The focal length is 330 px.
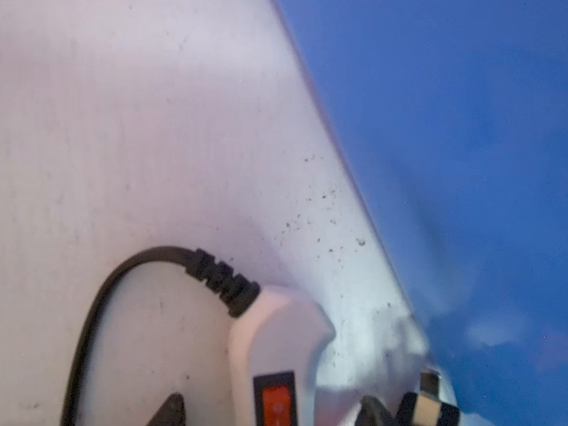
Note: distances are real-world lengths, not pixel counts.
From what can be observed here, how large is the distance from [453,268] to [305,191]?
4.9cm

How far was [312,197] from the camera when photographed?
4.43 inches

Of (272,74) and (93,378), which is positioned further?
(272,74)

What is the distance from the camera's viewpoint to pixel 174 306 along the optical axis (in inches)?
3.79

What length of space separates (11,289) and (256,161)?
0.07 metres

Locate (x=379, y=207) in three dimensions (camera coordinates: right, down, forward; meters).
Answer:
(0.030, -0.001, 0.107)

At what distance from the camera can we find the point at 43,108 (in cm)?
8.6

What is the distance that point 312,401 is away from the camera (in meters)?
0.09

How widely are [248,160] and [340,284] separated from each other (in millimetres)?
51

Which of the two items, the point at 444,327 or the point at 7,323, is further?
the point at 444,327

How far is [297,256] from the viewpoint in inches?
4.33

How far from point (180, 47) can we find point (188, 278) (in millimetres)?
65

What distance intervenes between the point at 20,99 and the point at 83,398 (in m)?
0.08

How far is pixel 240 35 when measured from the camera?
10.5 cm

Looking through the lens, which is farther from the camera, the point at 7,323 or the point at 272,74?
the point at 272,74

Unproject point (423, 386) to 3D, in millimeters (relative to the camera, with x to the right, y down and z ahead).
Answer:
(50, 59, 119)

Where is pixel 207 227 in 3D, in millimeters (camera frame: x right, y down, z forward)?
(-24, 4, 100)

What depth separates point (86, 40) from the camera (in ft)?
0.30

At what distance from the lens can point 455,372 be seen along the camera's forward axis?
0.371 ft

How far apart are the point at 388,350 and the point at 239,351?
0.207 ft

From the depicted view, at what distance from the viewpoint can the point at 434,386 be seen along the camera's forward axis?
0.385 feet
